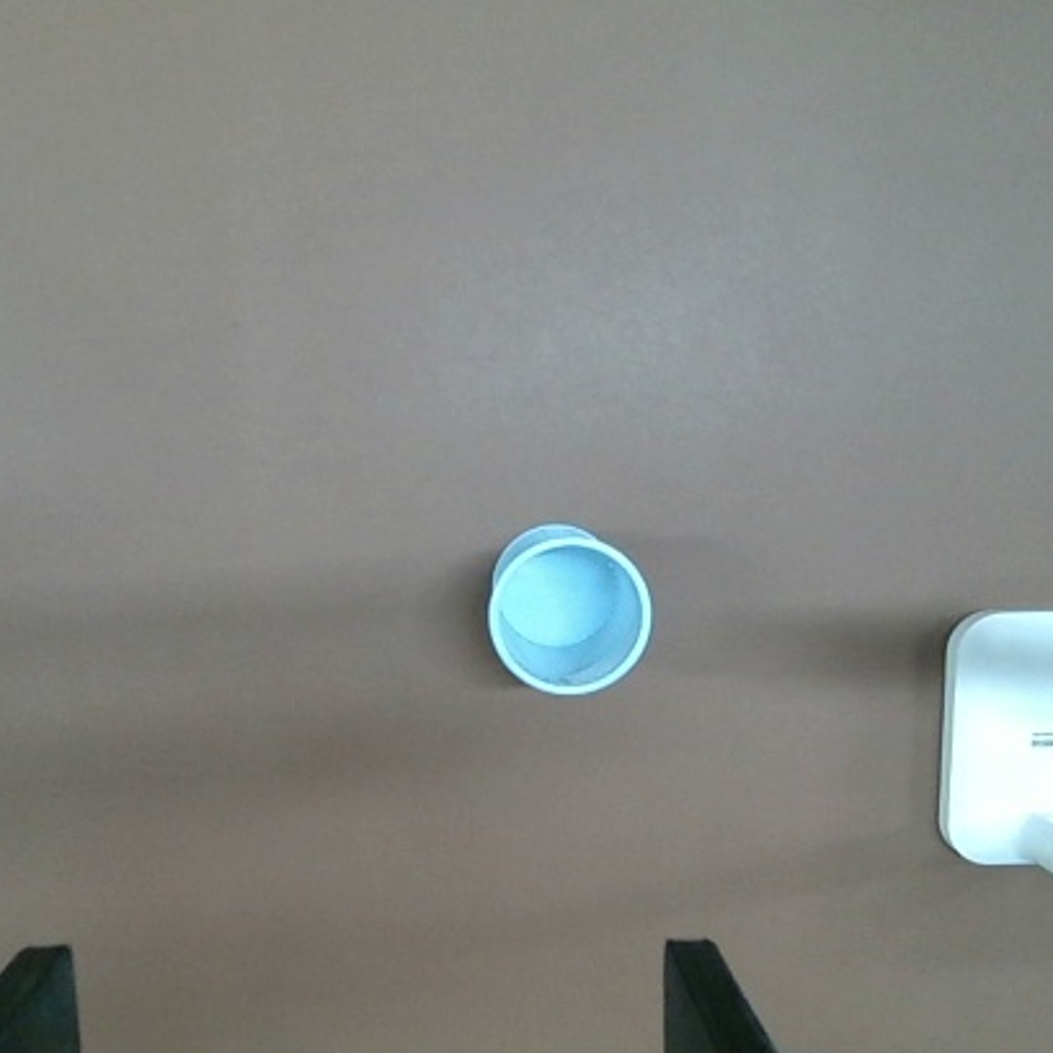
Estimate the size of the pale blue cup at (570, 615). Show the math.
Actual size ~ 9.4 cm
Edges: (570, 527), (570, 692)
Size in pixels = 692 - 527 = 165 px
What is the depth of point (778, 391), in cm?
62.4
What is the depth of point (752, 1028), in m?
0.121
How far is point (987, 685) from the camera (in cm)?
62.8
